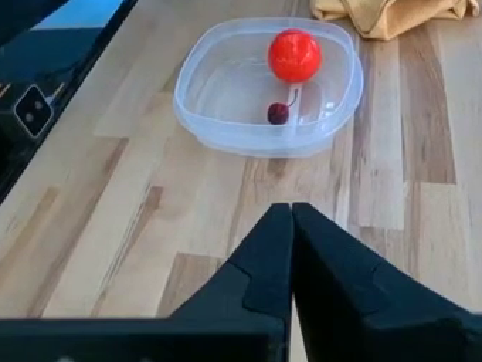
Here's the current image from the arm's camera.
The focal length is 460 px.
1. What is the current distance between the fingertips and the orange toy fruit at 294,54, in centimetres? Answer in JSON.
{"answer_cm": 36.4}
